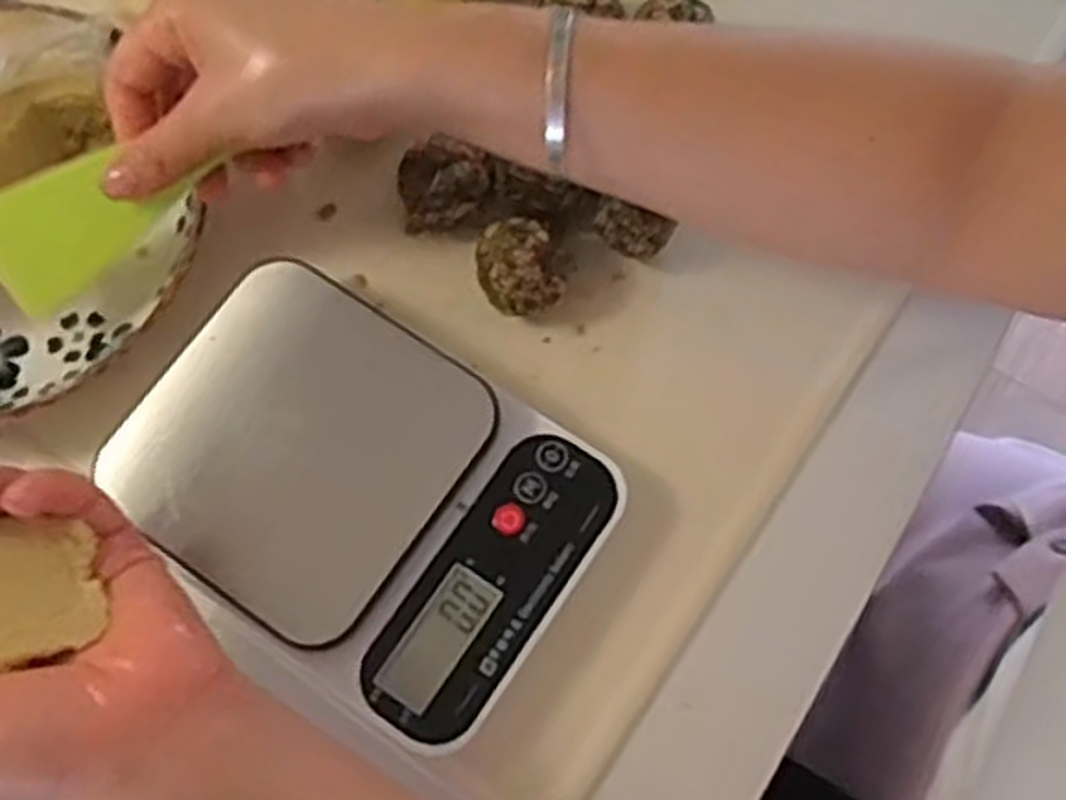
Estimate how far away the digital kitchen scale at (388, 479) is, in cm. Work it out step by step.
Opposite edges: (170, 362), (539, 639)
Physical size ≈ 18.1 cm
Size in pixels = √((539 - 170)² + (639 - 362)²) = 461 px
Focal length ≈ 1080 px
Distance from the camera = focal length · physical size / size in pixels = 1080 · 18.1 / 461 = 42.4 cm
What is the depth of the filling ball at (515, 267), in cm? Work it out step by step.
Opposite edges: (521, 216), (521, 317)
Physical size ≈ 4.2 cm
Size in pixels = 317 - 216 = 101 px
Distance from the camera = focal length · physical size / size in pixels = 1080 · 4.2 / 101 = 44.9 cm
